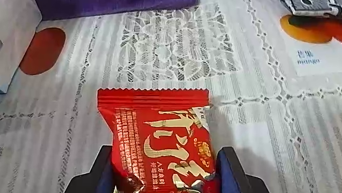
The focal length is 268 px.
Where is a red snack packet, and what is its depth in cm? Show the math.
Location: (162, 164)
Endpoints: (113, 167), (216, 165)
Size in the image = √((216 − 113)² + (167 − 165)²) = 103 px
Actual size ≈ 4.1 cm
Depth = focal length × actual size / size in the image = 268 × 4.1 / 103 = 10.7 cm
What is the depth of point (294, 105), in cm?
14.1
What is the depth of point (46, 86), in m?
0.167
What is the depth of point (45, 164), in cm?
13.0
